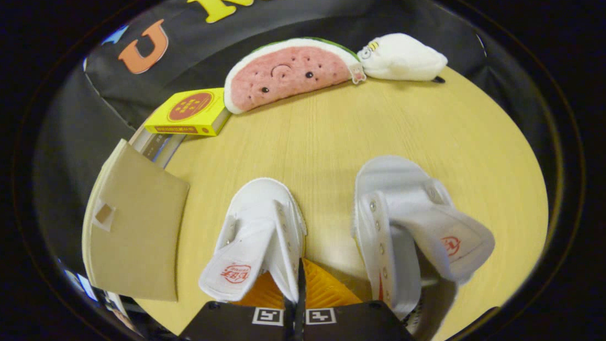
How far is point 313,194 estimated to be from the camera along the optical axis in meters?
0.209

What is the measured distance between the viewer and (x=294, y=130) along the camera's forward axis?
298mm

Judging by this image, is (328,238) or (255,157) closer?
(328,238)

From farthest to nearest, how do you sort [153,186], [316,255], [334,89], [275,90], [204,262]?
[334,89], [275,90], [153,186], [204,262], [316,255]

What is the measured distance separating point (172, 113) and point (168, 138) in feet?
0.273

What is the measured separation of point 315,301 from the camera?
7.2cm

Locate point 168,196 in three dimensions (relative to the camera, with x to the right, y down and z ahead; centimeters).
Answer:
(-22.5, 4.5, 23.1)

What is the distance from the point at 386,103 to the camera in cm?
28.3

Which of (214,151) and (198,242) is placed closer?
(198,242)

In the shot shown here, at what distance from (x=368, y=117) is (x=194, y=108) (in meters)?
0.409

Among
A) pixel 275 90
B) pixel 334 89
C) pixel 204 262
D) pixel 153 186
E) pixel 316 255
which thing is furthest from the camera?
pixel 334 89

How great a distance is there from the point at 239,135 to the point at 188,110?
0.197 m

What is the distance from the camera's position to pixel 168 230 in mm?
208

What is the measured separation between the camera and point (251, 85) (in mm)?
306

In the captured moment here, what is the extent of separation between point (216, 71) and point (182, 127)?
367 mm

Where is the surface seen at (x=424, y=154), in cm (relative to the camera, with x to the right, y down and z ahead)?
(16.6, -3.0, 19.9)

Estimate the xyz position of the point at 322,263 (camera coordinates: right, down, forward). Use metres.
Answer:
(0.020, 0.106, 0.152)

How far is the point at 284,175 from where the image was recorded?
23.9 centimetres

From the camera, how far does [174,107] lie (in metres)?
0.378

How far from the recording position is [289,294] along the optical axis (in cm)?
7.9

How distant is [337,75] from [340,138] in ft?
0.567

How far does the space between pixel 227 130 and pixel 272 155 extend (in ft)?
0.575

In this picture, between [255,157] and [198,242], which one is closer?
[198,242]
